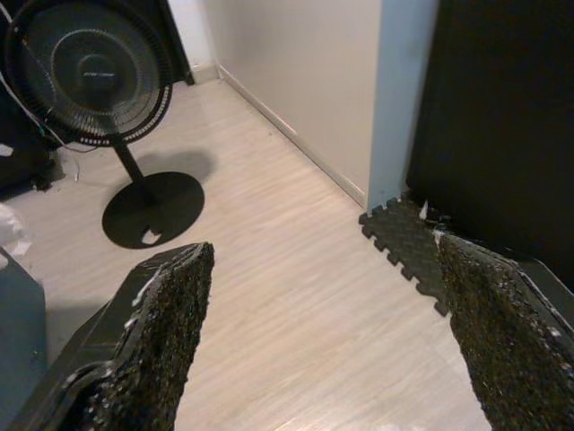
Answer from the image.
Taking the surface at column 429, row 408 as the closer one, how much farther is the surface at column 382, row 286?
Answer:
approx. 6.9 inches
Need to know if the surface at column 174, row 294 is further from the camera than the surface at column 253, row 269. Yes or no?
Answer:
no
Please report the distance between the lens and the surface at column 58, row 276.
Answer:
approx. 41.7 inches
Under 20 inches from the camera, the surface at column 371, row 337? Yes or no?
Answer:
no
